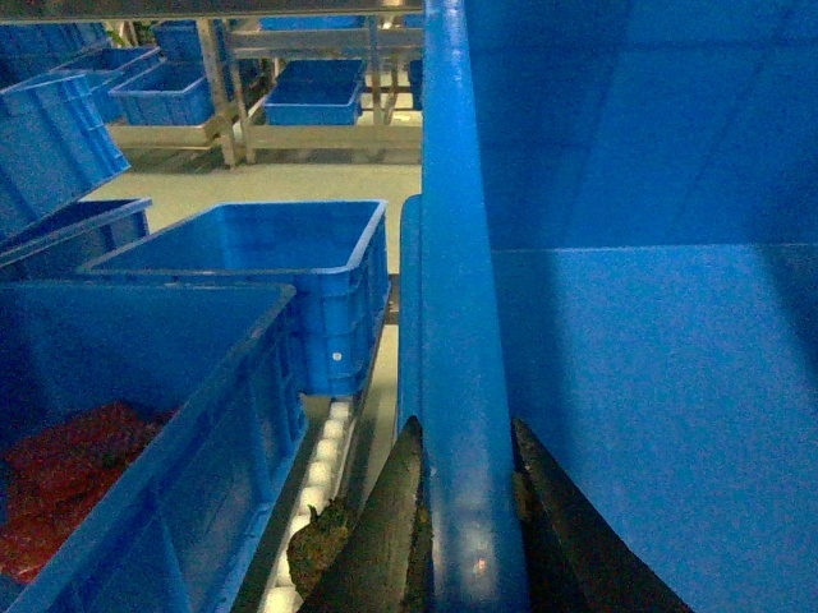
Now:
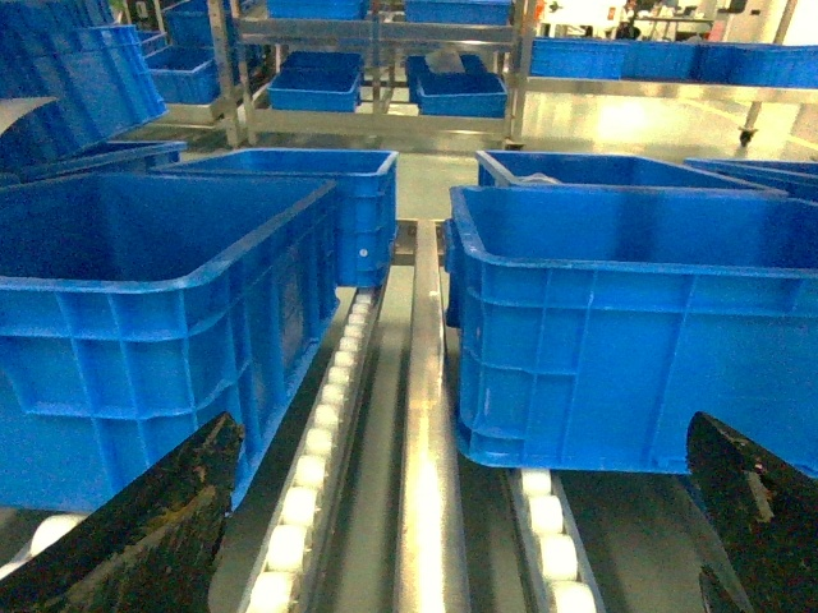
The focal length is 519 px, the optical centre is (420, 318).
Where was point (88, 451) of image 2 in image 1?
out of view
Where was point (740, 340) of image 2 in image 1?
out of view
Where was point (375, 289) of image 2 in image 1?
[354, 396]
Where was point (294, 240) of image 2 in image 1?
[212, 429]
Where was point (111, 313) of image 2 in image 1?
out of view
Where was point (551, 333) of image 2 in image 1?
out of view
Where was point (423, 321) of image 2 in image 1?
hidden
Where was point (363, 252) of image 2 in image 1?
[336, 355]
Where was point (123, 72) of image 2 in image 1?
[68, 133]
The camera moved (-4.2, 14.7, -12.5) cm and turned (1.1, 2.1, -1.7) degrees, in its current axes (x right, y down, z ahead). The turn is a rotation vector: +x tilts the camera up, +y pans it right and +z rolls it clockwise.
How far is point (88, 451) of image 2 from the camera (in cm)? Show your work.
In image 1: out of view, so can't triangulate
Depth by eye: about 30.7 cm
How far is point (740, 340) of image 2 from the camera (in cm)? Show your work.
In image 1: out of view, so can't triangulate
Depth by eye: about 33.5 cm
